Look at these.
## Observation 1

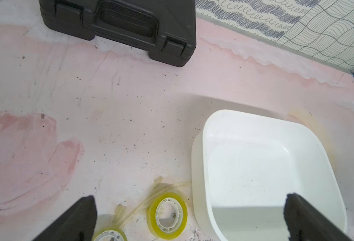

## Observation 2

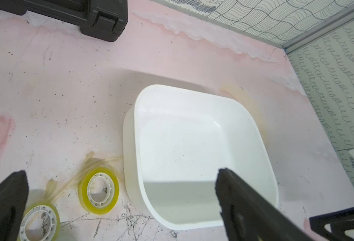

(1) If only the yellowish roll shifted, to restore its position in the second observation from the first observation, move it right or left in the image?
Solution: left
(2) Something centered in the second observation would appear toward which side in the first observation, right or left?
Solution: right
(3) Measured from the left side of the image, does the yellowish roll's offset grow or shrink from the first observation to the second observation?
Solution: shrink
